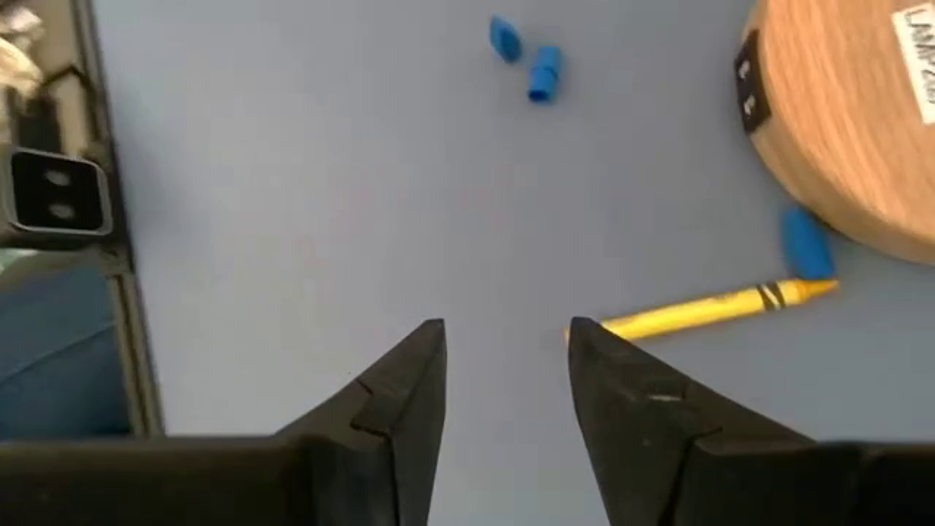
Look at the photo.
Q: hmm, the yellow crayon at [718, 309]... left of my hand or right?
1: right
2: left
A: 1
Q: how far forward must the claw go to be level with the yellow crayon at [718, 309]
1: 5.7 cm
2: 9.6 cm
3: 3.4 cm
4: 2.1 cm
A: 1
